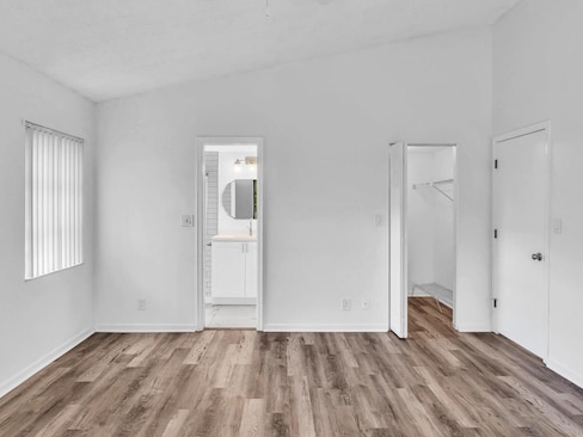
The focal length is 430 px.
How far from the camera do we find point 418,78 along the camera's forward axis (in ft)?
15.0

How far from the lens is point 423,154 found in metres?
6.54

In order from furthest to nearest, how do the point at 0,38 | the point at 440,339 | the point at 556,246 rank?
the point at 440,339
the point at 556,246
the point at 0,38

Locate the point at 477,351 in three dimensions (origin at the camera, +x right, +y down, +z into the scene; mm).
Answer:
(1682, 1209, 3947)

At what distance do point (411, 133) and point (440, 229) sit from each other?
7.42 feet

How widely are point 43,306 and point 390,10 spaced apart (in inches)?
149

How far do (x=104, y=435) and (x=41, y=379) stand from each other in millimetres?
1191

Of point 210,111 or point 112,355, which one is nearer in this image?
point 112,355

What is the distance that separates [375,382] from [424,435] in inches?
30.7

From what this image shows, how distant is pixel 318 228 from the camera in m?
4.54

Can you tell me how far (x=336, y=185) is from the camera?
14.9 feet

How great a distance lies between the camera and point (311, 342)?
13.8ft

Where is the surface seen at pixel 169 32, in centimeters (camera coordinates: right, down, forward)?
(-90, -137, 319)

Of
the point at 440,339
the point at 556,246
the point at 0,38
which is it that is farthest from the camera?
the point at 440,339

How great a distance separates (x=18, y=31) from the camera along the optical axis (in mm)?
2735

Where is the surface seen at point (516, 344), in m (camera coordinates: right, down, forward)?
(2.13, 1.20, 4.14)

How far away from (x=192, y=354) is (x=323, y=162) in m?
2.27

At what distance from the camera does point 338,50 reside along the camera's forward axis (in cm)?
448

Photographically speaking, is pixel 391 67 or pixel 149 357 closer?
pixel 149 357

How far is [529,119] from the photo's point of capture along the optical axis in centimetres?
394

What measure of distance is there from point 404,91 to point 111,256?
3.52 metres

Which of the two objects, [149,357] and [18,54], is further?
[149,357]

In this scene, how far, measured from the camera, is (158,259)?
14.8 feet
